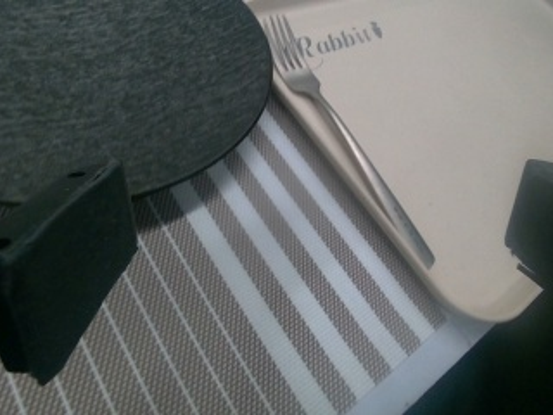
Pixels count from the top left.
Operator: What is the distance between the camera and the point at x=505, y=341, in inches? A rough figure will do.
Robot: 8 in
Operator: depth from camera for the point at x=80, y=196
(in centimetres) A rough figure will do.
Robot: 7 cm
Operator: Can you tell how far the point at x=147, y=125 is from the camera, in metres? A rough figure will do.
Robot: 0.20 m
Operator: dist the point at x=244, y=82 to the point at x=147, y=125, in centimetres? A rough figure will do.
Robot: 6 cm
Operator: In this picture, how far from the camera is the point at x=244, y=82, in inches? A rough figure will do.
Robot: 9 in
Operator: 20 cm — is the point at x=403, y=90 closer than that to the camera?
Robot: no
